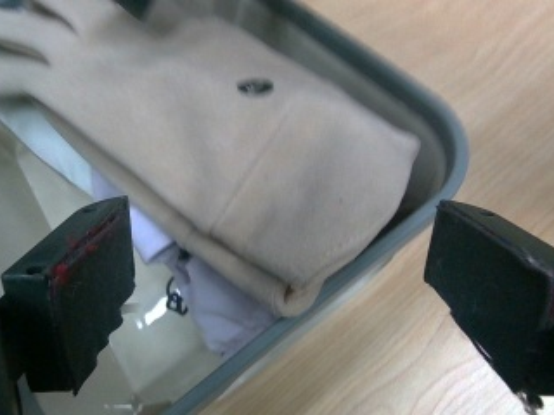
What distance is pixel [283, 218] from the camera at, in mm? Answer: It's 131 mm away.
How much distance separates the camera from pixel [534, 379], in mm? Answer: Somewhere near 72 mm.
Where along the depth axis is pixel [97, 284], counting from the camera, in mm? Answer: Around 72 mm.
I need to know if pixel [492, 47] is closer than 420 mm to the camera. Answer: Yes.
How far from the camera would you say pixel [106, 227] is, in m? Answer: It's 0.077 m away.
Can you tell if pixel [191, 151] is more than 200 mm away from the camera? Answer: No.
